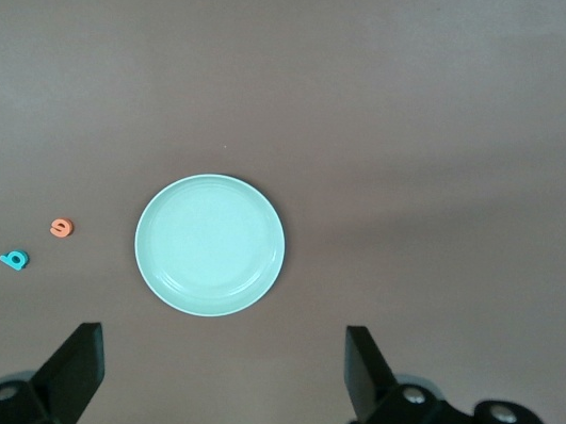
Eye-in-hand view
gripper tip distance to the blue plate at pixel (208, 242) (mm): 407
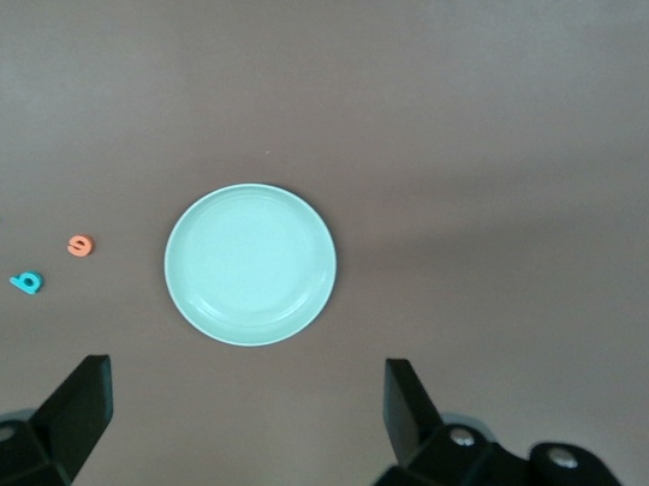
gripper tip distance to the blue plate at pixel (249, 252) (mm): 395
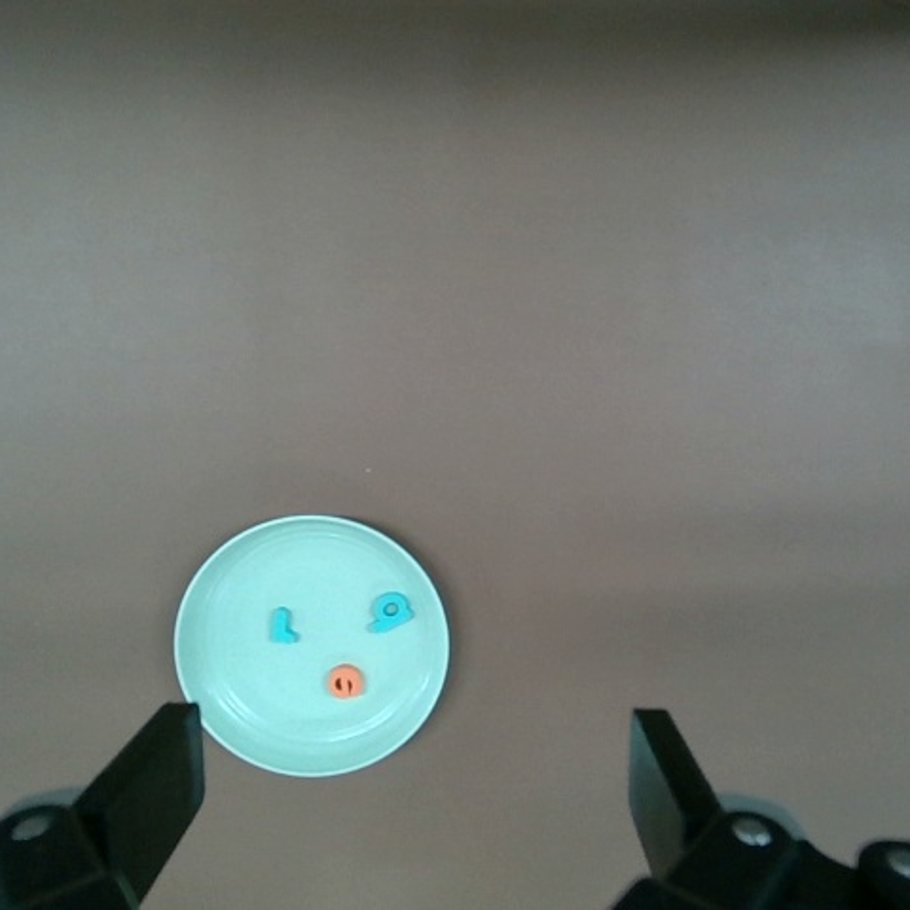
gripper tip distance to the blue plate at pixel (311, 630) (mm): 410
